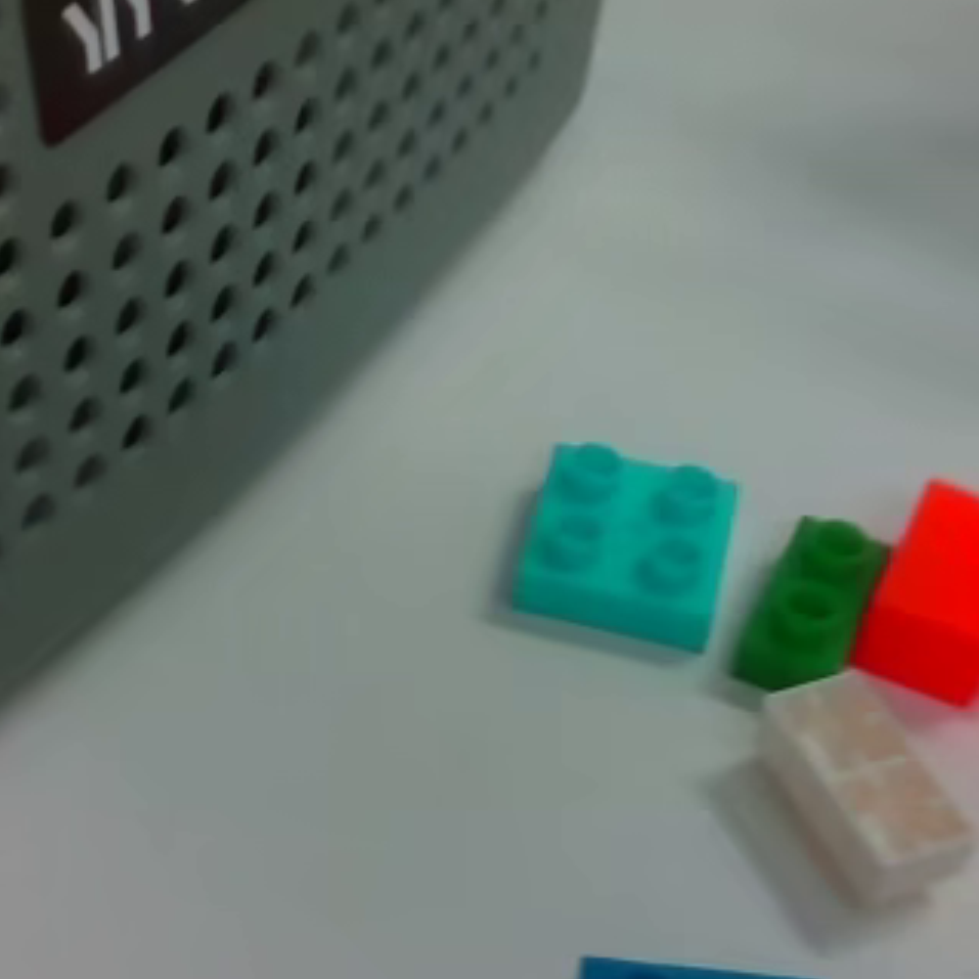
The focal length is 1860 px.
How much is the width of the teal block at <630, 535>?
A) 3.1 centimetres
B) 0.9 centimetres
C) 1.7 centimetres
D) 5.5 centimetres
A) 3.1 centimetres

